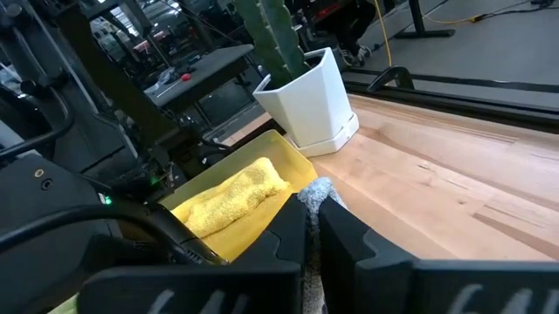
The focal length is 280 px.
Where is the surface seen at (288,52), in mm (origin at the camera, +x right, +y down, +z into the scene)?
(7, -161, 433)

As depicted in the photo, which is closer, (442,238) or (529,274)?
(529,274)

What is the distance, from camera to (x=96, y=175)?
0.164 meters

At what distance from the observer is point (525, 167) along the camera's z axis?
0.295 m

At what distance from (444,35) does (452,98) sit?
2790mm

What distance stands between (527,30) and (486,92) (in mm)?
876

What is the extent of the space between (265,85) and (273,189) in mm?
211

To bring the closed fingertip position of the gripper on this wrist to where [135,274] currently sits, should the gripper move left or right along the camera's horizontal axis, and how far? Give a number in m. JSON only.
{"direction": "left", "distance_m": 0.029}

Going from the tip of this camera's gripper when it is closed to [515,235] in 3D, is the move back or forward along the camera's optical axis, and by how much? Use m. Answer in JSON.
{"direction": "forward", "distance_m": 0.139}

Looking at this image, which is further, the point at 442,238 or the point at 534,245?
the point at 442,238

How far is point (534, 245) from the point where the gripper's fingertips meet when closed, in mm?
242

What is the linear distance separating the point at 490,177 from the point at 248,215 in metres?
0.280

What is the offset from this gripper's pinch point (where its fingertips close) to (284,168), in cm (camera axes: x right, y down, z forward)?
(-1.0, -0.1, 34.0)

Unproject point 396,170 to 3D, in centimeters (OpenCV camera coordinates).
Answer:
(15.1, 1.7, 38.1)

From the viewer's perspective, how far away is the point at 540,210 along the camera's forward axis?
0.255 metres

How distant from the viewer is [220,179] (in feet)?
1.588

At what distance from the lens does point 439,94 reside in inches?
17.71

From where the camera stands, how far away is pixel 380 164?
40.6cm

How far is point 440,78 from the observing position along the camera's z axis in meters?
2.119

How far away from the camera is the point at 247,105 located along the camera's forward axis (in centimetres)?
367.7

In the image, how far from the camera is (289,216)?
0.083 metres

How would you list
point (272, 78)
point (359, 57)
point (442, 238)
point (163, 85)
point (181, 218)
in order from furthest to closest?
point (359, 57), point (163, 85), point (272, 78), point (181, 218), point (442, 238)

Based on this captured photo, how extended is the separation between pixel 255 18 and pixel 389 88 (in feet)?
0.927

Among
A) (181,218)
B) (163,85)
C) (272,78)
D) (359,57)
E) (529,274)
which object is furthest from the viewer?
(359,57)

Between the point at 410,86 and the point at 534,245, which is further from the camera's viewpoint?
the point at 410,86

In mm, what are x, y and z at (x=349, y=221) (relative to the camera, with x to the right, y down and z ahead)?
(19, 18, 80)

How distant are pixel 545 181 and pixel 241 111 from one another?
3501 millimetres
